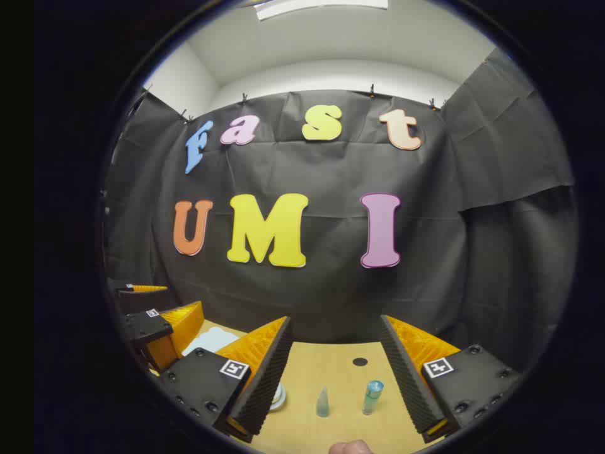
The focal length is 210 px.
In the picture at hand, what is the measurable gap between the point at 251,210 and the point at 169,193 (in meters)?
0.588

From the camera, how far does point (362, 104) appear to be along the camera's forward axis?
0.885m

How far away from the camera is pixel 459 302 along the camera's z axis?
0.733m

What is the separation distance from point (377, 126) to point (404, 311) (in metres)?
1.006

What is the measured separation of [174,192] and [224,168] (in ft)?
1.203

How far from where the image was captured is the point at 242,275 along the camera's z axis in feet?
2.888

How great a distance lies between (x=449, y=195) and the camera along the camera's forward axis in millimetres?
795

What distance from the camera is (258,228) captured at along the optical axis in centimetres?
89.1

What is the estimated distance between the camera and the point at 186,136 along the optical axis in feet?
3.336

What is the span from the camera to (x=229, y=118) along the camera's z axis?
974mm

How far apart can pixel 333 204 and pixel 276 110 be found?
66.5 cm

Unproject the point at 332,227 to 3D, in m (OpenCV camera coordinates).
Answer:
(0.123, 0.000, 0.844)

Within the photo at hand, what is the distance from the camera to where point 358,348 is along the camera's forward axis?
731 mm

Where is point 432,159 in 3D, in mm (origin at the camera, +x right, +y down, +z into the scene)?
(604, -389, 807)

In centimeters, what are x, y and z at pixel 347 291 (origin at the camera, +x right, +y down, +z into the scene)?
(18.3, 29.9, 80.5)

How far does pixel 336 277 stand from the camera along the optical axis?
0.814 metres

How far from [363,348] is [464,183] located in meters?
1.011

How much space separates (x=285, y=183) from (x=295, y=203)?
0.116 meters
